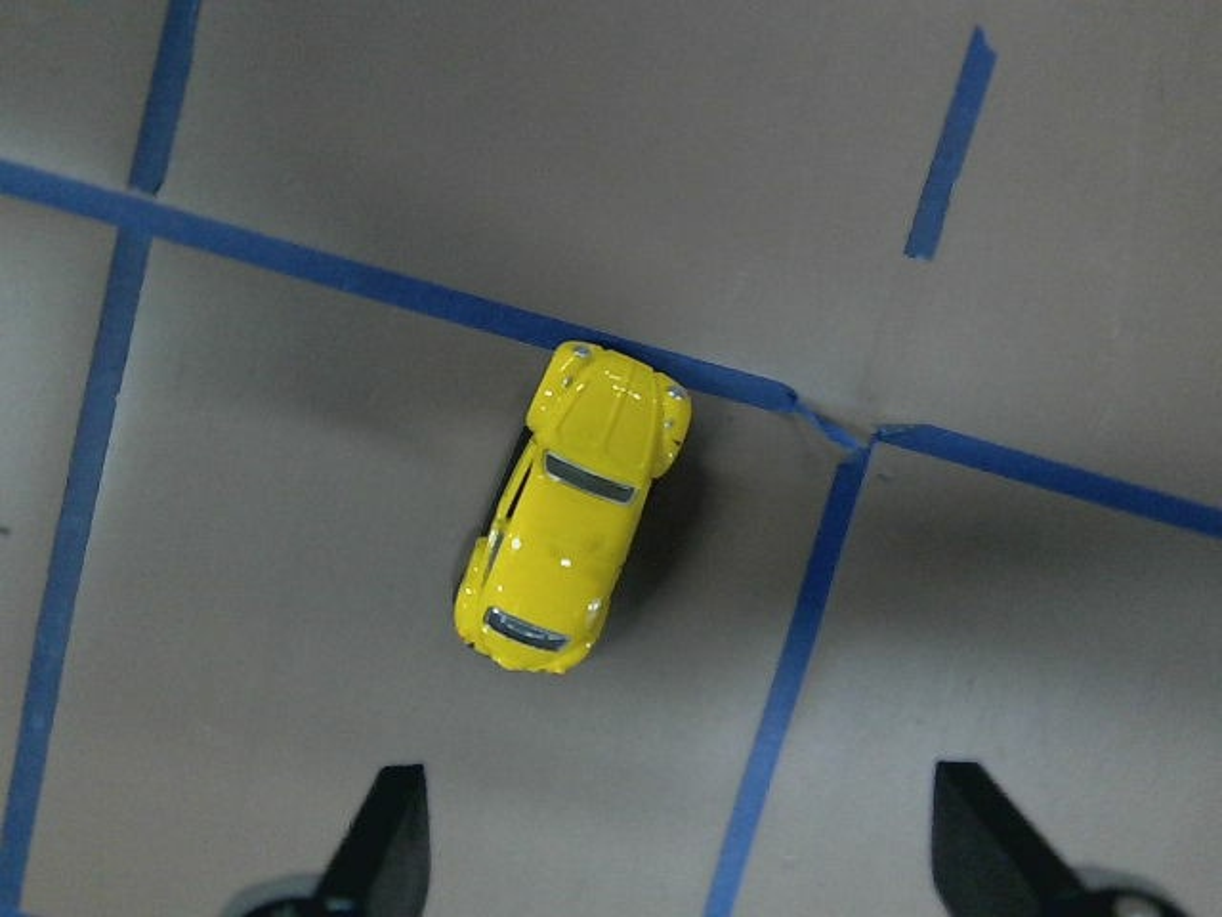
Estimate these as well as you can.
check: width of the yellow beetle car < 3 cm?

no

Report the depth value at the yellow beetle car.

Estimated at 26.3 cm.

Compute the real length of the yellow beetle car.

Probably 10.3 cm.

